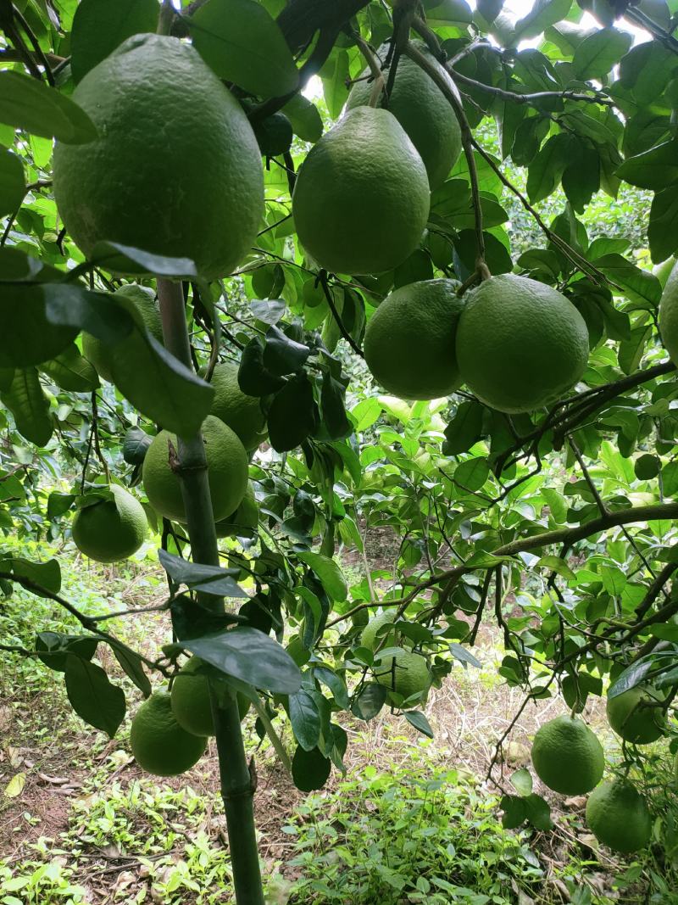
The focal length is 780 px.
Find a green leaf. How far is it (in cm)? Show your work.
Position in the image: (248, 659)
Edge pixels: (184, 640), (300, 678)
Size in the image = sqrt((300 - 184)^2 + (678 - 640)^2) = 122 px
Physical size ≈ 8.7 cm
Distance = focal length * physical size / size in the image = 780 * 8.7 / 122 = 55.6 cm
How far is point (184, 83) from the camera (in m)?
0.543
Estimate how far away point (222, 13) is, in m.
0.569
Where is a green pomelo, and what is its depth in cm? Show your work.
Position in the image: (162, 159)
Edge pixels: (119, 47), (211, 279)
Size in the image = sqrt((211 - 119)^2 + (279 - 47)^2) = 250 px
Physical size ≈ 17.1 cm
Distance = focal length * physical size / size in the image = 780 * 17.1 / 250 = 53.4 cm
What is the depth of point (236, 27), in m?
0.571
